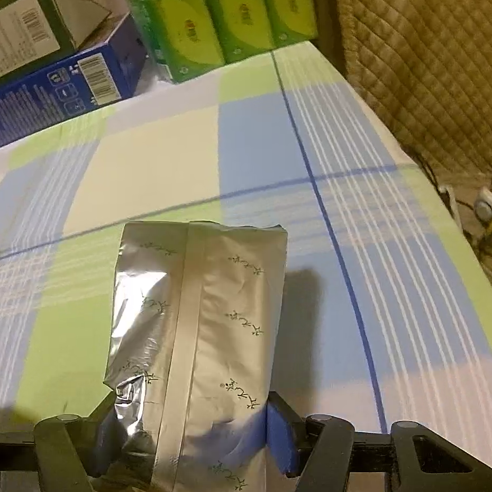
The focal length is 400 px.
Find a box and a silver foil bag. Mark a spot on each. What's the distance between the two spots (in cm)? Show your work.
Box: pixel (39, 24), depth ≈ 37.8 cm
Silver foil bag: pixel (198, 291), depth ≈ 14.1 cm
Gap in the image plane ≈ 40.1 cm
Depth gap = 37.8 − 14.1 = 23.7 cm
Total distance = √(gap in the image plane² + depth gap²) = √(40.1² + 23.7²) = 46.6 cm
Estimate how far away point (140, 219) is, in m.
0.32
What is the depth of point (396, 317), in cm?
20.0
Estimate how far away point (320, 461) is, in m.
0.07
